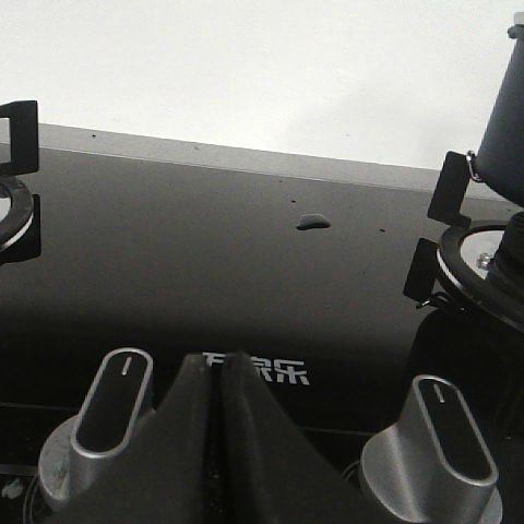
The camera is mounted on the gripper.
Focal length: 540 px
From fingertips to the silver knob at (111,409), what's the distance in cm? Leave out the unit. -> 4.6
